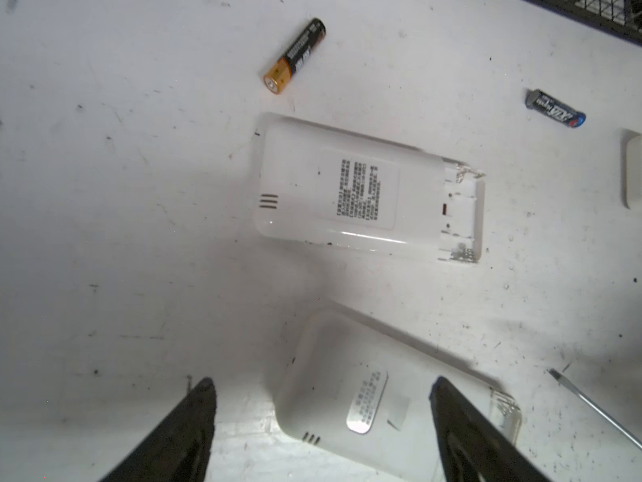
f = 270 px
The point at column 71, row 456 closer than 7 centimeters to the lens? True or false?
False.

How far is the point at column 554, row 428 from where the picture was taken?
17 centimeters.

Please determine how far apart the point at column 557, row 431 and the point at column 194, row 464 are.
21 centimeters.

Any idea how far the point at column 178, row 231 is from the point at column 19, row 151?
7 centimeters.

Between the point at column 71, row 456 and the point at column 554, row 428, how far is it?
25 centimeters.

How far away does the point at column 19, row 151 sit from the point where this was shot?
11 centimeters.

